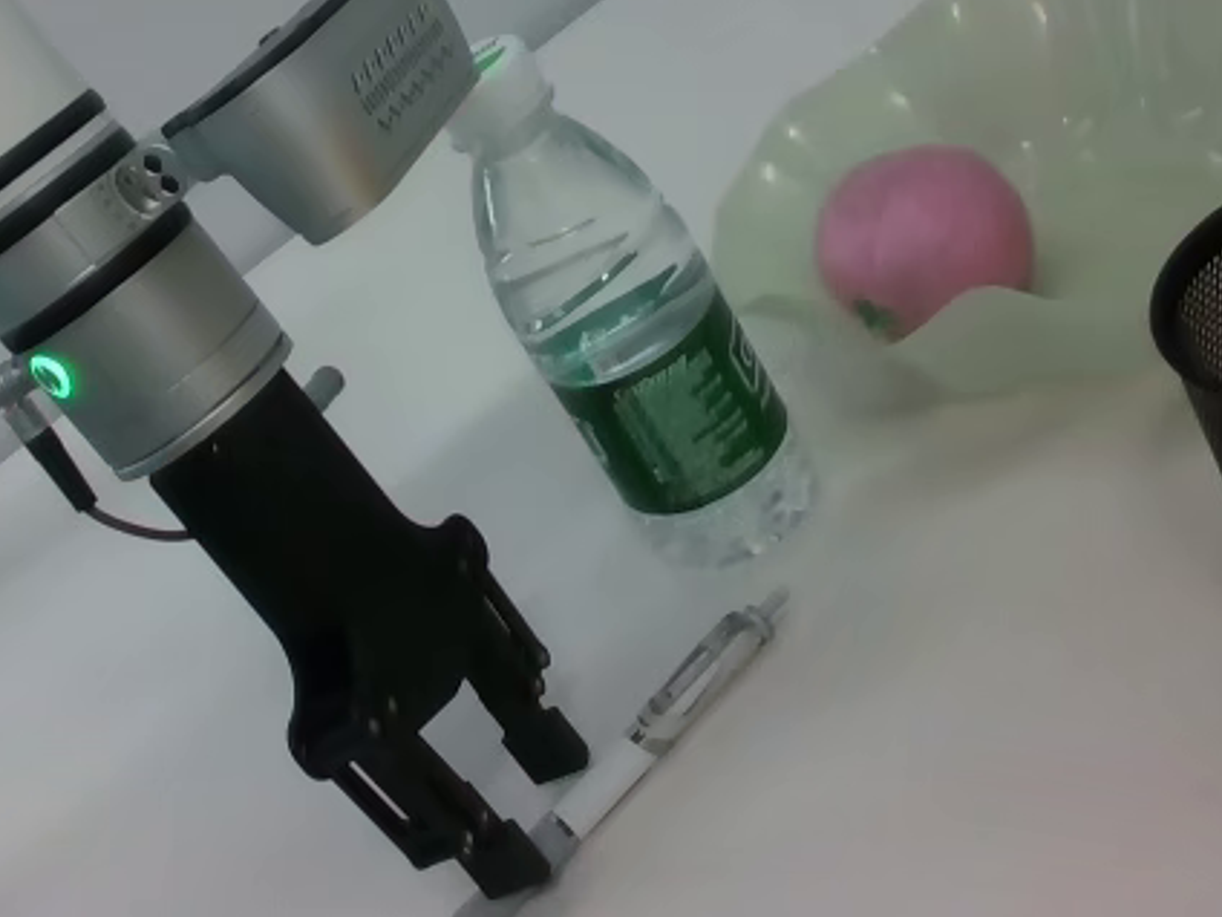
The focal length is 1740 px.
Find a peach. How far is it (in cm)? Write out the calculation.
Pixel: (926, 240)
Edge pixels: (819, 273), (1018, 198)
Size in pixels = √((1018 − 819)² + (273 − 198)²) = 213 px
True size ≈ 6.6 cm
Depth = focal length × true size ÷ size in pixels = 1740 × 6.6 ÷ 213 = 53.9 cm
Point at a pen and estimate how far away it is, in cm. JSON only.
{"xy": [707, 673], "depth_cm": 51.1}
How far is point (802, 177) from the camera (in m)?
0.639
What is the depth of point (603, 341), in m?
0.508
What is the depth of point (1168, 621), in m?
0.443
